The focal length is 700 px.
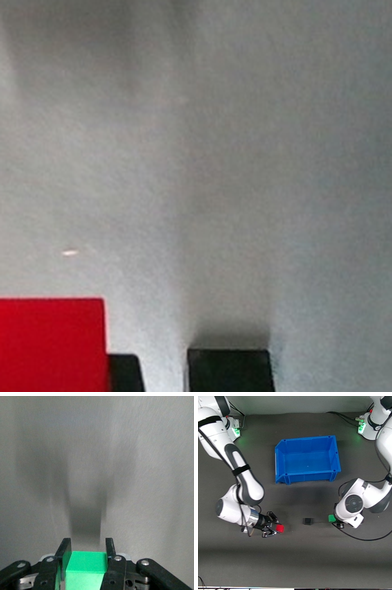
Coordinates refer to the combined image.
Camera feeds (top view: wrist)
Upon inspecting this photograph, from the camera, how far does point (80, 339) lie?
152 millimetres

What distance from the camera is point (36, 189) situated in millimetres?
226

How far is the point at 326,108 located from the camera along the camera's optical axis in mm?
211

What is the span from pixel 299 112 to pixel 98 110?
2.30 inches

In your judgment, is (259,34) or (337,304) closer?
(259,34)

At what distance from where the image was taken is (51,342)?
150 mm

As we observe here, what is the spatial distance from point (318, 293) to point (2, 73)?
0.15m

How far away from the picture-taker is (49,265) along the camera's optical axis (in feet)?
0.84

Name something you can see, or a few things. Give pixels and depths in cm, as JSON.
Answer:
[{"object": "black cube", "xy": [232, 387], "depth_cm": 29.9}]

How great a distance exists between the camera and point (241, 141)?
21.8 cm

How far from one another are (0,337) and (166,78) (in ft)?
0.29

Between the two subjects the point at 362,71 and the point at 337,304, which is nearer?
the point at 362,71

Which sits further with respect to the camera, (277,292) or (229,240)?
(277,292)

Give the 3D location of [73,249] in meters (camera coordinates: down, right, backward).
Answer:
(0.019, -0.045, -0.251)

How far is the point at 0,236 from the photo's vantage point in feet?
0.80

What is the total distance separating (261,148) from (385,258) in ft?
0.24

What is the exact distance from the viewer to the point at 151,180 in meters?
0.23

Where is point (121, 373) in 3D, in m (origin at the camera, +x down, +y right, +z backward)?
(0.038, -0.016, -0.149)
